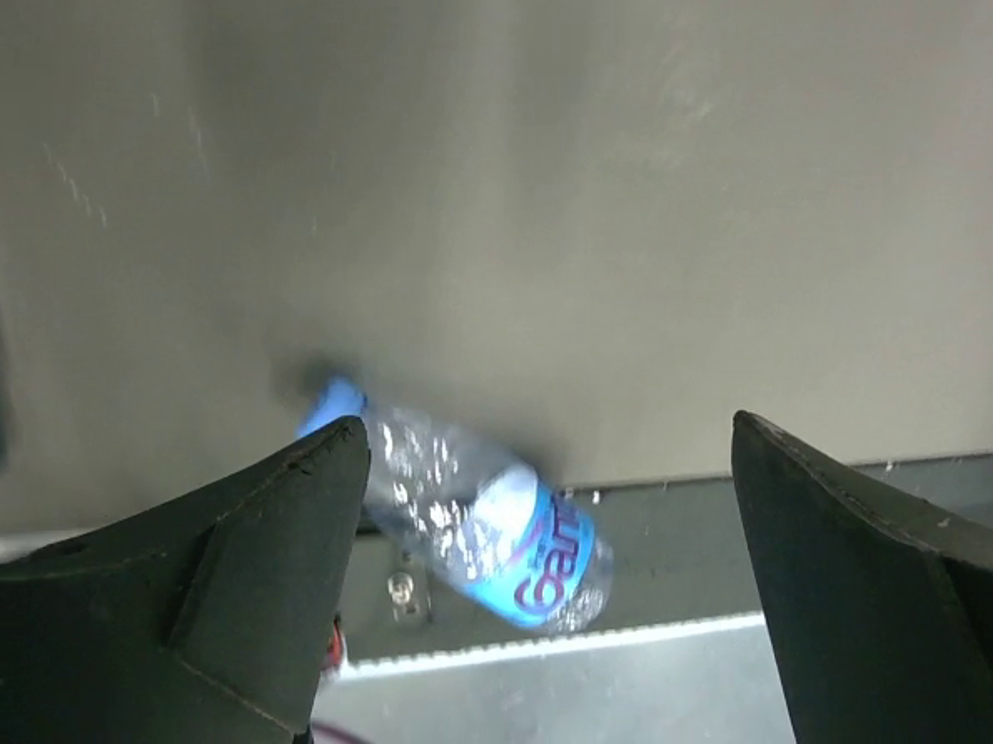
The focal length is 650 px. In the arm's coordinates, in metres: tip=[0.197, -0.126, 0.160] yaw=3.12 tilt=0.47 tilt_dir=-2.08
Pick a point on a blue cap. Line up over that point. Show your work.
Blue cap: pixel (342, 397)
Going straight down, the gripper lands at: (470, 240)
Error right in the picture ≈ -0.062 m
Error up in the picture ≈ -0.065 m
Picture right, in the arm's axes = (cos(yaw), sin(yaw)) = (cos(3.12), sin(3.12)) = (-1.000, 0.022)
Picture up, in the arm's axes = (-sin(yaw), cos(yaw)) = (-0.022, -1.000)
Move = error right × picture right + error up × picture up = -0.062 × (-1.000, 0.022) + (-0.065) × (-0.022, -1.000) = (0.063, 0.064) m
Target = tip + move = (0.197, -0.126) + (0.063, 0.064) = (0.260, -0.062) m
Length of the move = √(0.063² + 0.064²) = 0.090 m
Lined up to begin with (within 0.02 m)? 0.090 ≥ 0.02, so no
